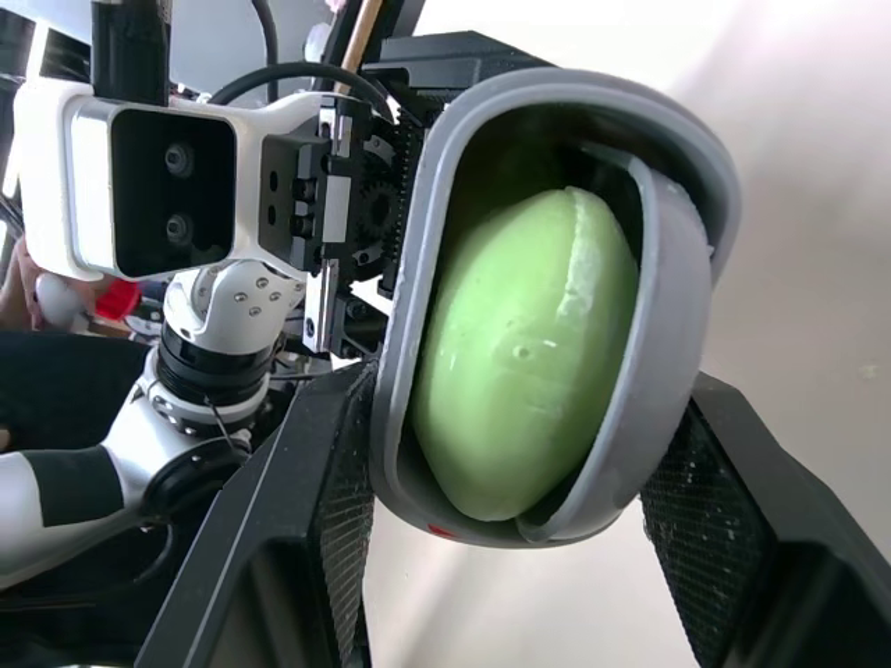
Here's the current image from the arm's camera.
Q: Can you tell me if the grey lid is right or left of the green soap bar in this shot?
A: right
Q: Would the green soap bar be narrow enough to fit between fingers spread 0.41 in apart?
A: no
